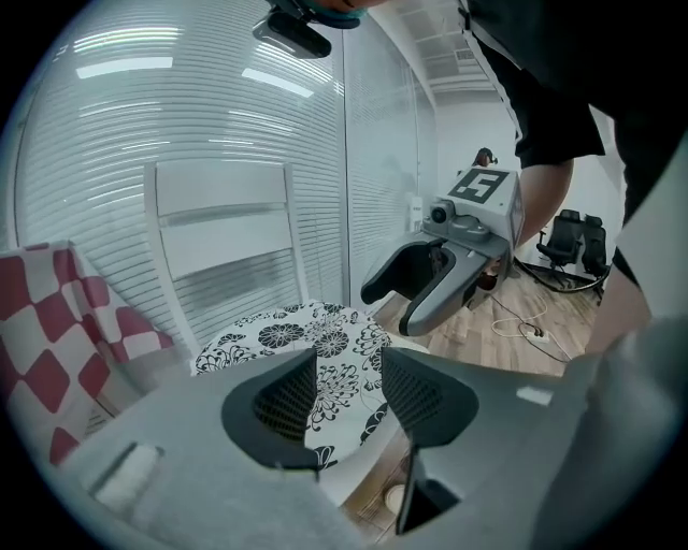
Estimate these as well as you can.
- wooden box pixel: Not found
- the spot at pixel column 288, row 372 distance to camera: 6 cm
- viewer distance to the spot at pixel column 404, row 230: 131 cm
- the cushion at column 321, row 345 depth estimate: 33 cm
